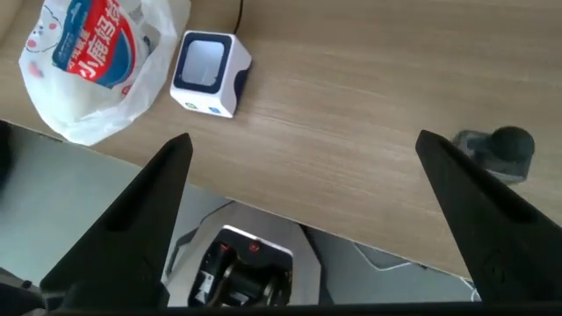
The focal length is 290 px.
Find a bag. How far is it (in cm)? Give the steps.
Position in the image: (100, 47)
Opposite edges: (22, 72), (167, 72)
Apparent size = 167 − 22 = 145 px
True size ≈ 23.1 cm
Depth = focal length × true size / apparent size = 290 × 23.1 / 145 = 46.2 cm
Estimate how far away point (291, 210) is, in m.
0.378
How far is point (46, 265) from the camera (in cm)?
141.5
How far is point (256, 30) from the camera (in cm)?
47.6
